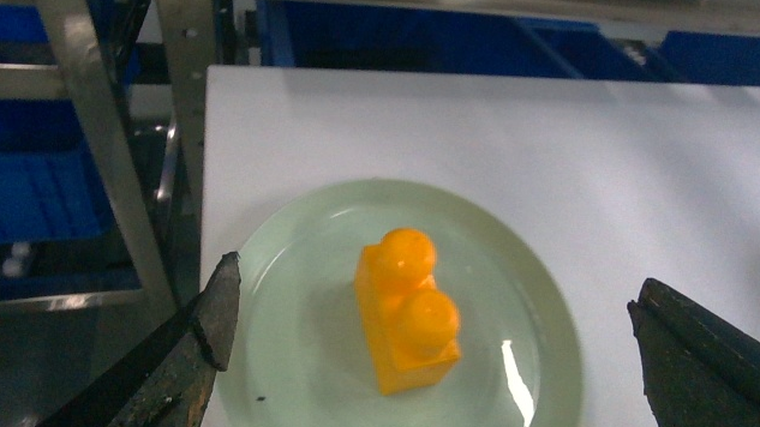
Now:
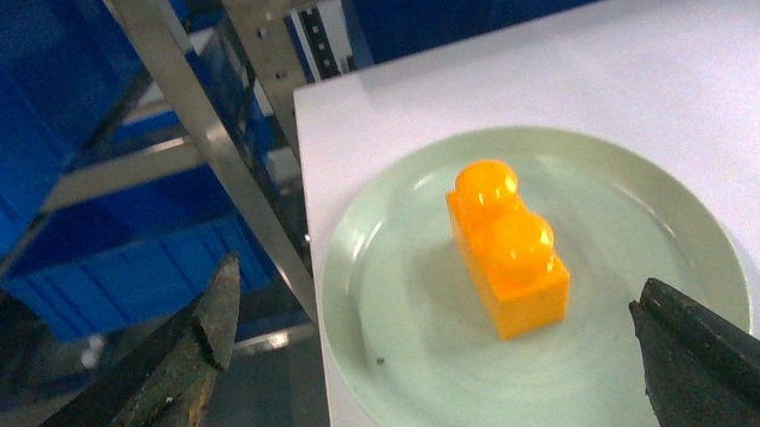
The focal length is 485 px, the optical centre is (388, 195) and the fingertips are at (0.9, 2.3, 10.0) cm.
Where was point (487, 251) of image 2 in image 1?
[395, 318]
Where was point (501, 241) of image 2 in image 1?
[412, 315]
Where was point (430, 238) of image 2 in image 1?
[330, 275]
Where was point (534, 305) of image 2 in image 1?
[422, 374]
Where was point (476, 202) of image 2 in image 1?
[394, 266]
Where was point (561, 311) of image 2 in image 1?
[439, 379]
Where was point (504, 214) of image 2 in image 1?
[418, 286]
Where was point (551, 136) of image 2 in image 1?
[464, 206]
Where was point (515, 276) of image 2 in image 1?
[417, 350]
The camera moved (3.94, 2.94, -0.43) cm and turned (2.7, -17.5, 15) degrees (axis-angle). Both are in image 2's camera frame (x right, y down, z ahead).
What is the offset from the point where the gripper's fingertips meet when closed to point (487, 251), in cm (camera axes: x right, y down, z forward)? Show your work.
Match in image 1: (395, 318)
Lens distortion: small
With the camera's turn undone = (395, 318) rotated by (-2.7, 17.5, -15) degrees = (586, 324)
Shift in x = 586 - 487 = 99 px
Pixels from centre = 586 - 388 = 198 px
Depth = (focal length * move right - pixels from centre * move ahead) / shift = (485 * 3.94 - 198 * (-0.43)) / 99 = (1910.9 - (-85.14)) / 99 = 1996.04 / 99 = 20.2 cm
Right of the camera = (x - centre x) * depth / focal length = (487 - 388) * 20.2 / 485 = 4.1 cm
Down from the camera = (y - centre y) * depth / focal length = (251 - 195) * 20.2 / 485 = 2.3 cm
From the fingertips = (right, down, depth) - fingertips = (4.1, 2.3, 20.2) - (0.9, 2.3, 10.0) = (3.2, 0.0, 10.2) cm
Between the fingers? no
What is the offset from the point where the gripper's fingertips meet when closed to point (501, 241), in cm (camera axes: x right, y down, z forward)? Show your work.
Match in image 1: (412, 315)
Lens distortion: small
With the camera's turn undone = (412, 315) rotated by (-2.7, 17.5, -15) degrees = (605, 318)
Shift in x = 605 - 501 = 104 px
Pixels from centre = 605 - 388 = 217 px
Depth = (focal length * move right - pixels from centre * move ahead) / shift = (485 * 3.94 - 217 * (-0.43)) / 104 = (1910.9 - (-93.31)) / 104 = 2004.21 / 104 = 19.3 cm
Right of the camera = (x - centre x) * depth / focal length = (501 - 388) * 19.3 / 485 = 4.5 cm
Down from the camera = (y - centre y) * depth / focal length = (241 - 195) * 19.3 / 485 = 1.8 cm
From the fingertips = (right, down, depth) - fingertips = (4.5, 1.8, 19.3) - (0.9, 2.3, 10.0) = (3.6, -0.5, 9.3) cm
Between the fingers? no
